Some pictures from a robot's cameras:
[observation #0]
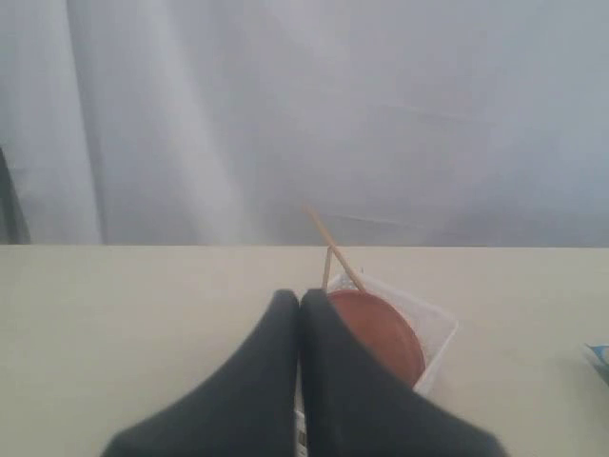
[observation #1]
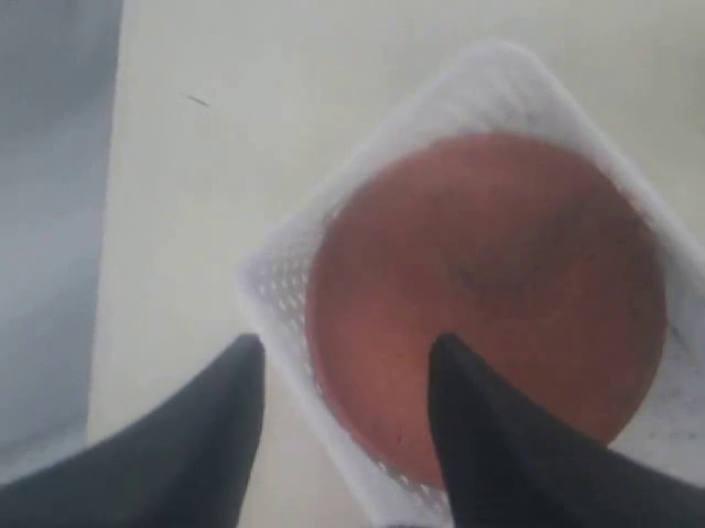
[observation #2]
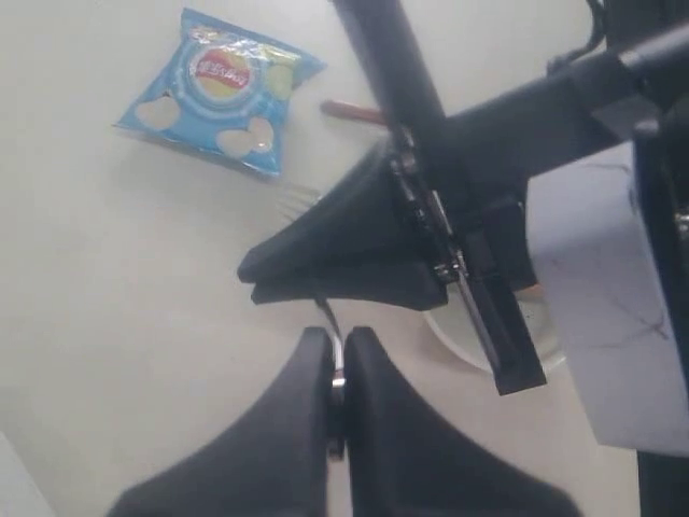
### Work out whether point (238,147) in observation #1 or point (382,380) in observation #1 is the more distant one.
point (238,147) in observation #1

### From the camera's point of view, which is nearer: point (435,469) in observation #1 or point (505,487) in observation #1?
point (505,487) in observation #1

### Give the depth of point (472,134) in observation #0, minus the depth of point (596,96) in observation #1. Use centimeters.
79.5

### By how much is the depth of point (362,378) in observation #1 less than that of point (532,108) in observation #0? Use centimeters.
79.0

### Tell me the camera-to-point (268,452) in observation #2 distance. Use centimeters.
6.6

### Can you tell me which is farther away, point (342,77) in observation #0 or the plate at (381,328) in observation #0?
point (342,77) in observation #0

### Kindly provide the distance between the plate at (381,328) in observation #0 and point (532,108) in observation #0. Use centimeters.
72.5

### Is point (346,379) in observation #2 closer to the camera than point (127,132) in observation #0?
Yes

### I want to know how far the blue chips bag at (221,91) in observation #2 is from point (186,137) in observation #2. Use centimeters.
4.5

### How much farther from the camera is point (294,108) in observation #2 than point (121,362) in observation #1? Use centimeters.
7.7

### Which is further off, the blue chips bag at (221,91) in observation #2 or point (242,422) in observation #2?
blue chips bag at (221,91) in observation #2

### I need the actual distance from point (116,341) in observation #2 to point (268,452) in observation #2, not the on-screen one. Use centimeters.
33.1

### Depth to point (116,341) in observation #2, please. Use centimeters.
36.1

